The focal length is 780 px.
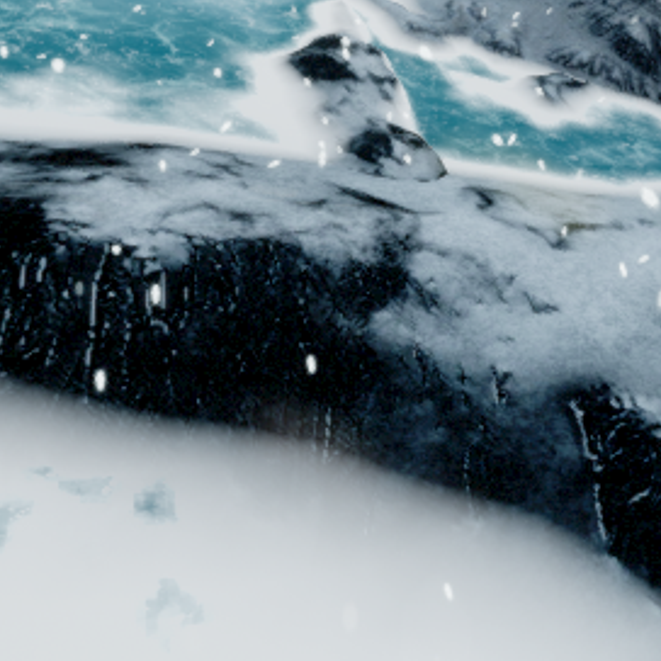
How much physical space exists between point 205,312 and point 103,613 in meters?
1.71

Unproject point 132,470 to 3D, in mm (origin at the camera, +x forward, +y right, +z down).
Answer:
(4257, -984, 717)

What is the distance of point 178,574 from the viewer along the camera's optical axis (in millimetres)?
3972

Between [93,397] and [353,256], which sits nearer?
[93,397]

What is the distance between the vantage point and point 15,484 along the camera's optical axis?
13.6 feet

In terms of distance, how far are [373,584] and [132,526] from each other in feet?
4.03

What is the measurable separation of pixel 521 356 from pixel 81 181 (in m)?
3.10

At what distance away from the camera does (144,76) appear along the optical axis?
25.7 ft

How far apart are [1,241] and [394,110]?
175 inches

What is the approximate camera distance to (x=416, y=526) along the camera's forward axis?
424 cm

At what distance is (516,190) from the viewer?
23.0ft

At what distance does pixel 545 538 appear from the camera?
4277 millimetres

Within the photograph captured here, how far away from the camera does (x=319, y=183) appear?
20.2 feet

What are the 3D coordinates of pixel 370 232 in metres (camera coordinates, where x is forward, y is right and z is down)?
(5.58, 0.32, -0.71)

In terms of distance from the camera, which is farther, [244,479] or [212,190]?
[212,190]

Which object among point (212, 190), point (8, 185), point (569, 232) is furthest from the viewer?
point (569, 232)

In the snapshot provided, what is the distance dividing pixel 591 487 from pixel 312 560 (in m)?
1.68

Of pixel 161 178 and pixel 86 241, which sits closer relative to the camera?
pixel 86 241

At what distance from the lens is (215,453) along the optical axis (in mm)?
4353

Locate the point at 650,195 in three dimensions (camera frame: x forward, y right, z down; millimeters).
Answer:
(7832, 3422, -1439)

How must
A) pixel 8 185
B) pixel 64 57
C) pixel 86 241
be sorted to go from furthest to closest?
pixel 64 57 > pixel 8 185 > pixel 86 241

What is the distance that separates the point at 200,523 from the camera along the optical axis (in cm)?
413

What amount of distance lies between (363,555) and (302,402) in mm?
939
